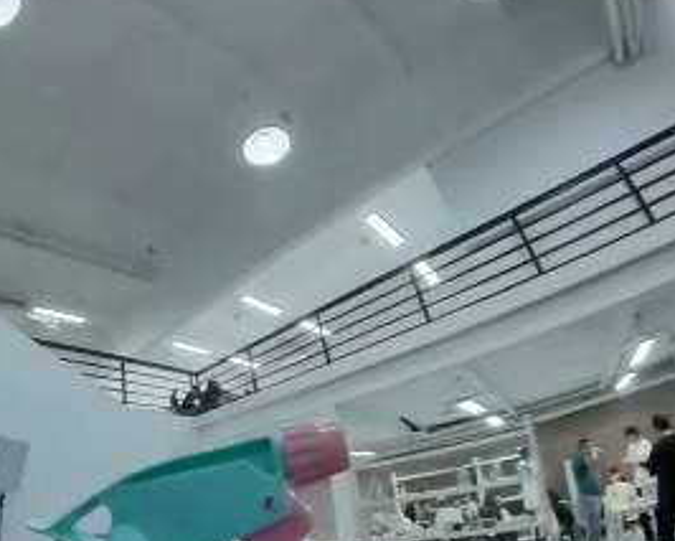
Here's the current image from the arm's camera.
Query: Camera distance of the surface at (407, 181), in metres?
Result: Approximately 5.437 metres.
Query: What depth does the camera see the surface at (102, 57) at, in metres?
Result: About 3.309 metres from the camera.
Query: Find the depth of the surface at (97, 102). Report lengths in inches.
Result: It's 140.7 inches away.
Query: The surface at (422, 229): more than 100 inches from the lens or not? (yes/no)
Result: yes
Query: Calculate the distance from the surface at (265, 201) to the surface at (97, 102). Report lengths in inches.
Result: About 92.7 inches apart.
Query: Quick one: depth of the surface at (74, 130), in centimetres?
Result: Its depth is about 364.4 centimetres.
